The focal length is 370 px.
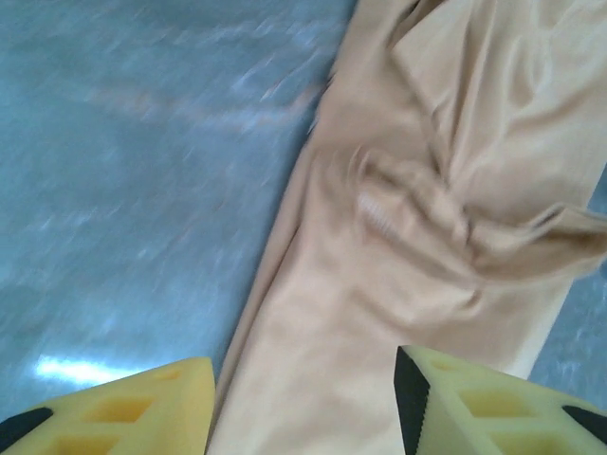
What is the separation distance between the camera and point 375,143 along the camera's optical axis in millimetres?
194

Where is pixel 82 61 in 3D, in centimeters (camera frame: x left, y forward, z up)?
(8.4, 14.3, 6.5)

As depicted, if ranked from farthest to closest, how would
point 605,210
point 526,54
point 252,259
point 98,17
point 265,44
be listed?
1. point 605,210
2. point 526,54
3. point 252,259
4. point 265,44
5. point 98,17

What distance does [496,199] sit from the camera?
23.2cm

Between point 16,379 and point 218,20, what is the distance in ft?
0.58

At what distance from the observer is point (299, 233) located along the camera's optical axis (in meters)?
0.19

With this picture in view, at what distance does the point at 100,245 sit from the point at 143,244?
0.058 feet

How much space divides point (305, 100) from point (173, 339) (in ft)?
0.43

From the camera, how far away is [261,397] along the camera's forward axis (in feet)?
0.67

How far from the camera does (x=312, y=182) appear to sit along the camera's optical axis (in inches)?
7.34

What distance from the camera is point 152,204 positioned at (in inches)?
6.43

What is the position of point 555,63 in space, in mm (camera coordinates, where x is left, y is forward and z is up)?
(-157, 225, 100)

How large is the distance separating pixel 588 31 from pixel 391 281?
19.7cm

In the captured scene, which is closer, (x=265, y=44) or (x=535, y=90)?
(x=265, y=44)

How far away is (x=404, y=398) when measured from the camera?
0.273 ft

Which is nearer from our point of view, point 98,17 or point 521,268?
point 98,17

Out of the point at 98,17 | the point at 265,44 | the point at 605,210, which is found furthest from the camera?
the point at 605,210

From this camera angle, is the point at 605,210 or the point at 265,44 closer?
the point at 265,44

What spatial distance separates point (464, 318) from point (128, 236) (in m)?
0.20

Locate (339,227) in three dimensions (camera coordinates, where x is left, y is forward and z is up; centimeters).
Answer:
(-2.1, 19.8, 0.1)

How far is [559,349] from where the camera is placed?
0.29m

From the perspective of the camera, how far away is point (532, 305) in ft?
0.78

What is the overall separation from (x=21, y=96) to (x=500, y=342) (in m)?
0.28
